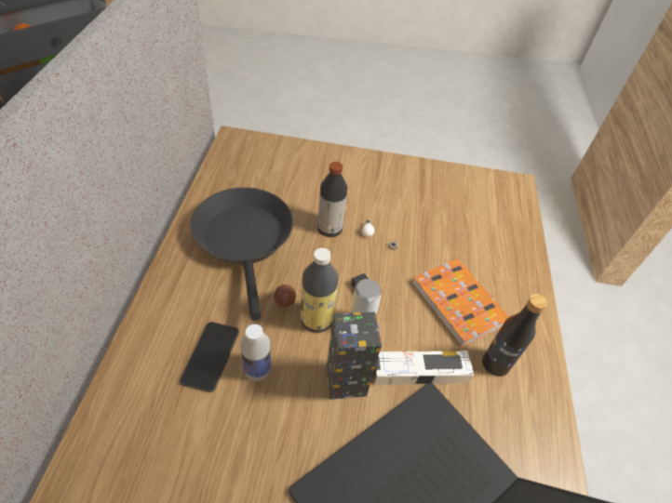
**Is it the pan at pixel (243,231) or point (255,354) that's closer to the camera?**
point (255,354)

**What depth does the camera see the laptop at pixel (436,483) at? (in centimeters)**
86.6 cm

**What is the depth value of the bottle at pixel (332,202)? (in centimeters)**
114.5 cm

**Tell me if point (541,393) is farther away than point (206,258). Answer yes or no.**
no

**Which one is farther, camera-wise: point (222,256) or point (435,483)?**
point (222,256)

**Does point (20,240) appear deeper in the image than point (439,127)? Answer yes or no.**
no

